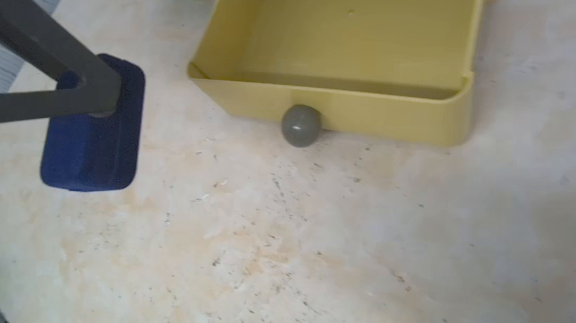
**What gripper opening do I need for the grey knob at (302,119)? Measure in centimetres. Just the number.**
3

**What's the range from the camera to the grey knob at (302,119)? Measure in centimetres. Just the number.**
24

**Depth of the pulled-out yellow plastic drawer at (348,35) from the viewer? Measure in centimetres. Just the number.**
29

